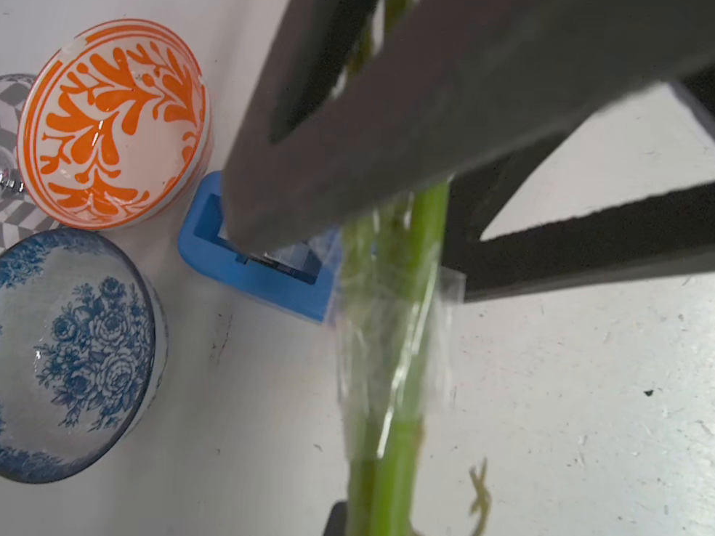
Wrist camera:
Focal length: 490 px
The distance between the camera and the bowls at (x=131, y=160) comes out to 29.4 centimetres.
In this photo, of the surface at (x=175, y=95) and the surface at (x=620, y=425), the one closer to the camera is the surface at (x=620, y=425).
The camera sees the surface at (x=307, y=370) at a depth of 27.8 centimetres.
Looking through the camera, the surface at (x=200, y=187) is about 25.5 centimetres away.
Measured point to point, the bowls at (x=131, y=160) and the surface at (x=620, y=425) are 30.2 centimetres apart.
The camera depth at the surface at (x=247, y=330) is 28.8 centimetres.
